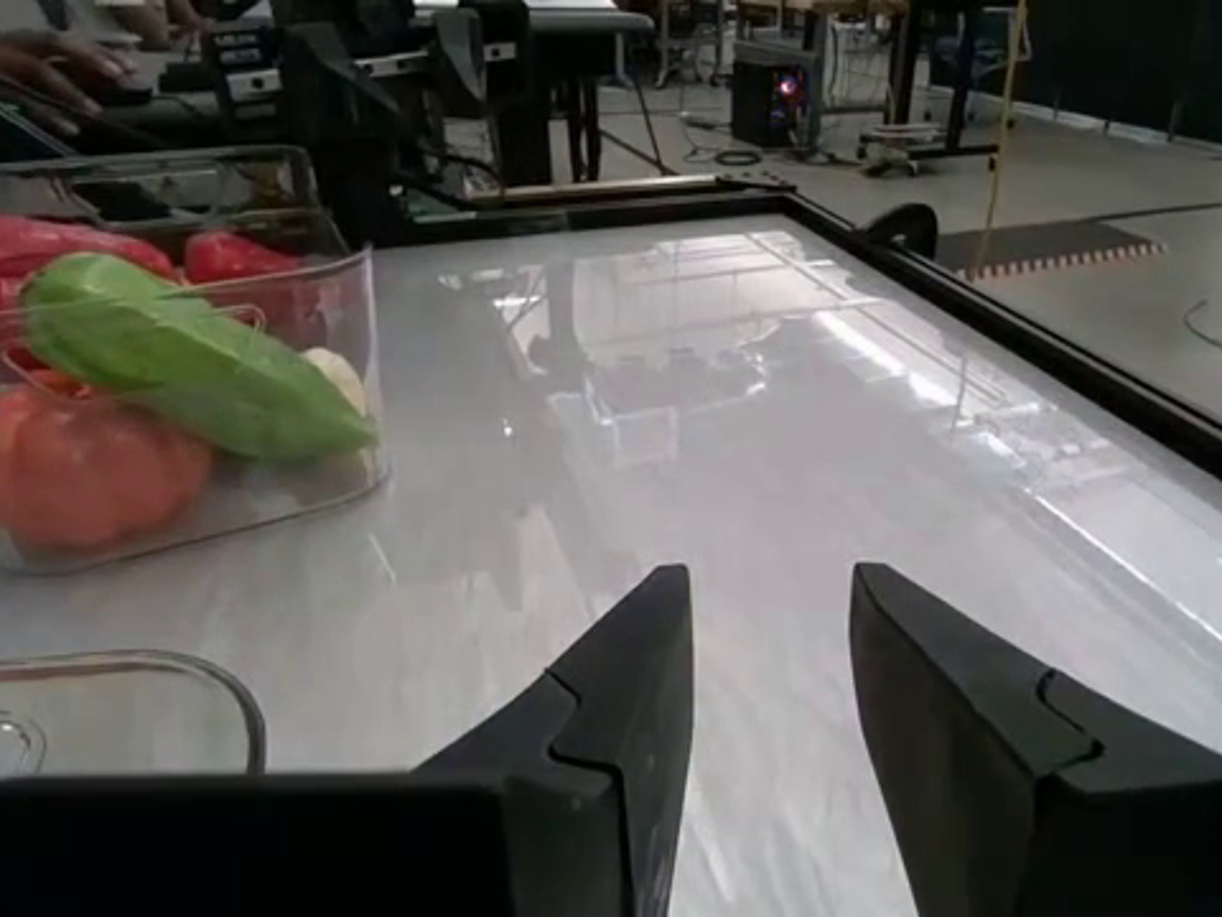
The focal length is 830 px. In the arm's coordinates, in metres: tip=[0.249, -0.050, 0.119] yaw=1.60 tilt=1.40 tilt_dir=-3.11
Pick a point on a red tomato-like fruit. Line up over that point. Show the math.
Red tomato-like fruit: at (85, 472)
Going straight down, the gripper lands: below the image
Offset right in the image ≈ -0.243 m
Offset up in the image ≈ 0.185 m
Image right, in the arm's axes = (cos(yaw), sin(yaw)) = (cos(1.60), sin(1.60)) = (-0.029, 1.000)
Image up, in the arm's axes = (-sin(yaw), cos(yaw)) = (-1.000, -0.029)
Move = offset right · image right + offset up · image up = -0.243 · (-0.029, 1.000) + 0.185 · (-1.000, -0.029) = (-0.178, -0.248) m
Goal = tip + move = (0.249, -0.050) + (-0.178, -0.248) = (0.071, -0.298) m
Distance to move = √((-0.178)² + (-0.248)²) = 0.305 m
Lined up to begin with (within 0.02 m)? 0.305 ≥ 0.02, so no
